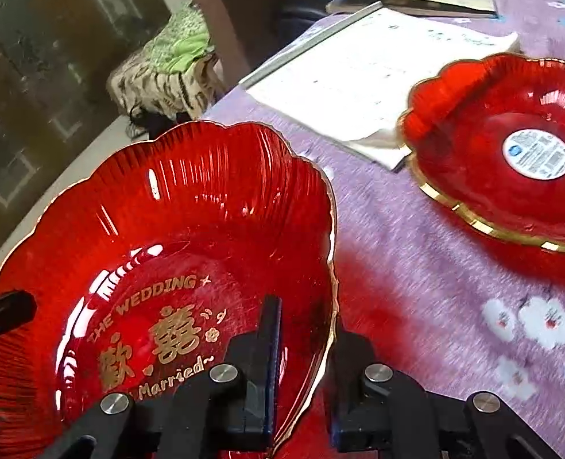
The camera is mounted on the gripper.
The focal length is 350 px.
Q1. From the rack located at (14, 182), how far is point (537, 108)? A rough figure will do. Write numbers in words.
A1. No rack in this image

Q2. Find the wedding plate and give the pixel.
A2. (186, 272)

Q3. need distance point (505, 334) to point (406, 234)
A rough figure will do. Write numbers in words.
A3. Seven centimetres

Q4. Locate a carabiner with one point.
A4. Can't see any carabiner

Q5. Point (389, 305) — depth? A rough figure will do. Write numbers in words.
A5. Fourteen centimetres

